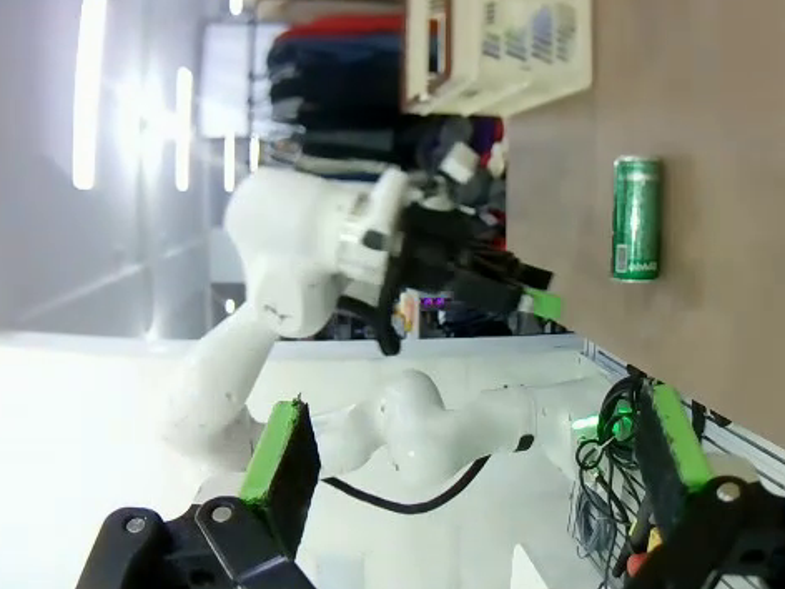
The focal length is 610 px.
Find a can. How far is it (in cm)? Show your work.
Location: (637, 220)
Opposite edges: (635, 282), (639, 159)
Apparent size = √((639 - 635)² + (282 - 159)²) = 123 px
True size ≈ 12.7 cm
Distance = focal length · true size / apparent size = 610 · 12.7 / 123 = 63.0 cm
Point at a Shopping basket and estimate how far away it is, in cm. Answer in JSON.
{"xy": [504, 5], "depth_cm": 73.1}
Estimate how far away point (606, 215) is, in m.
0.76
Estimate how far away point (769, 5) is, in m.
0.45
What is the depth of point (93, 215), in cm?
239.8
